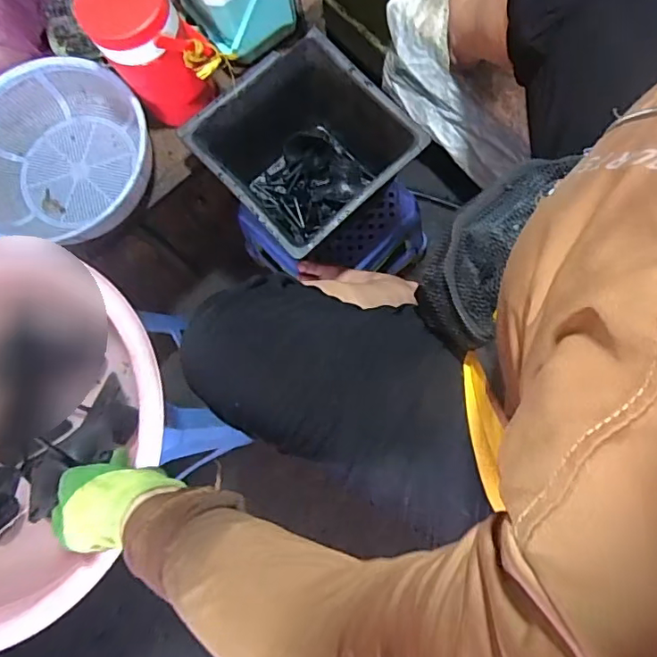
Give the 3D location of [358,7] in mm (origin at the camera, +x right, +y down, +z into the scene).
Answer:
(64, -691, 1078)

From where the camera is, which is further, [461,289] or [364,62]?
[364,62]

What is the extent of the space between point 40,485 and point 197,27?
627 mm

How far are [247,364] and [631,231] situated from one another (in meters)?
0.359

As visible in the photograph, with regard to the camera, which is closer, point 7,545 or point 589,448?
point 589,448

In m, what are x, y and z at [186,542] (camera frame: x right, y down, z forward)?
(-0.099, 0.148, 0.400)

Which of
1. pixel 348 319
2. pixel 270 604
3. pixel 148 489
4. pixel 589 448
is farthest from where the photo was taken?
pixel 348 319

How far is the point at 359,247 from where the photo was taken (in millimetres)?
896

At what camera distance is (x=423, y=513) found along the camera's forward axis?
17.48 inches

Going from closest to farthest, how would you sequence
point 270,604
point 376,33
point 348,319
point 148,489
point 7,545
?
point 270,604 < point 148,489 < point 348,319 < point 7,545 < point 376,33

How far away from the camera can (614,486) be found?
13.9 centimetres

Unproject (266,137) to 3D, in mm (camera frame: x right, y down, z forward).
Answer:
(-112, -349, 943)

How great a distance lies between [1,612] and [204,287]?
2.325 ft

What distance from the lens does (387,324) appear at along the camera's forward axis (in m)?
0.513

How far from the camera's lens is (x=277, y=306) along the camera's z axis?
50.6 cm

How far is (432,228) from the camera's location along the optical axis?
3.904 feet

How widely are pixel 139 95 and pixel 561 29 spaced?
55.4cm

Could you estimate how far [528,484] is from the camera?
0.162 meters

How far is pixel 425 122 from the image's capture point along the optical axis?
1.033 meters

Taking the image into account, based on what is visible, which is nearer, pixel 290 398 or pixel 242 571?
pixel 242 571

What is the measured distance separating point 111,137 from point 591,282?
80.0cm

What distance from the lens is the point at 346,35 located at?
116.0 centimetres

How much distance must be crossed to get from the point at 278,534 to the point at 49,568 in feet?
1.467
